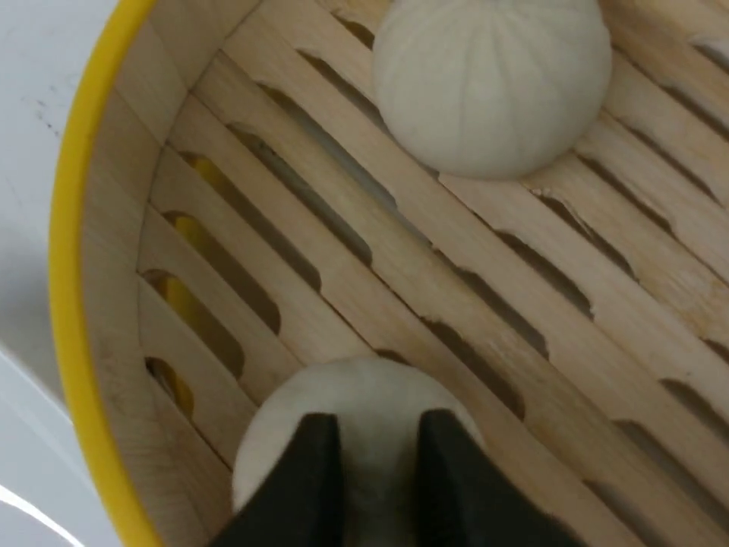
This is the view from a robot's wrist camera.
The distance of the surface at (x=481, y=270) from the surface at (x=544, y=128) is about 4 cm.
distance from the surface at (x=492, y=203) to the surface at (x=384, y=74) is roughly 4 cm
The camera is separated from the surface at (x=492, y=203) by 17 cm.
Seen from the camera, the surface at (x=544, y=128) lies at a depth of 15 cm.
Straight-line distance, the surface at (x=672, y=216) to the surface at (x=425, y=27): 8 cm.
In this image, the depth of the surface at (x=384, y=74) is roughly 16 cm.
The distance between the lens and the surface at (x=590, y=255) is 17 cm.
